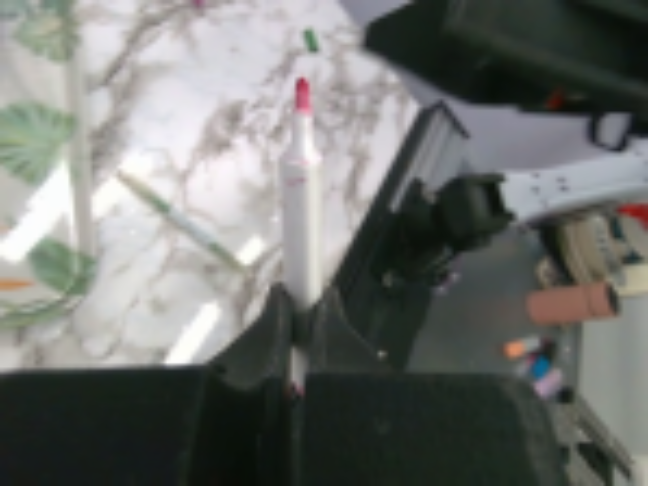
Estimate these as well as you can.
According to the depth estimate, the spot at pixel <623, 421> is 88.3 cm from the camera.
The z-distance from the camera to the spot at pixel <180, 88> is 40.5 cm.
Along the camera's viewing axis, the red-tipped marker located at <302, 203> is 10.4 cm out.
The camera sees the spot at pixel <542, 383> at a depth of 69.7 cm.
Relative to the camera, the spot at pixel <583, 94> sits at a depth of 13.2 cm.
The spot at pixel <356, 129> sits 56.6 cm from the camera.
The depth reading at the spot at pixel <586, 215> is 72.1 cm.
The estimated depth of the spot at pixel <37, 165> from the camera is 30.3 cm.
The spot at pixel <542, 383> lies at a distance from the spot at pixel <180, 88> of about 73.0 cm.
